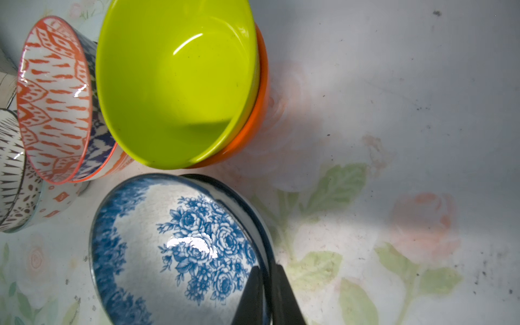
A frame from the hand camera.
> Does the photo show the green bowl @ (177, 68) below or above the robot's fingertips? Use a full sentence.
The green bowl @ (177, 68) appears above the robot's fingertips in the photo.
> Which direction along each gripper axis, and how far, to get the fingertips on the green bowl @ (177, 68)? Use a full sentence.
The fingertips will meet the green bowl @ (177, 68) after a gripper-frame move of 65 mm left, 89 mm up and 92 mm forward.
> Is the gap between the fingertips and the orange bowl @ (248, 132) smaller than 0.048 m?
no
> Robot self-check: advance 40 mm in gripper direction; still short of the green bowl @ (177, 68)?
yes
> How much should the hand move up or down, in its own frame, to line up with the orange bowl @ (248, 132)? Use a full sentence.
The TCP, moving up or down in gripper coordinates to center on the orange bowl @ (248, 132), needs to go 56 mm up.
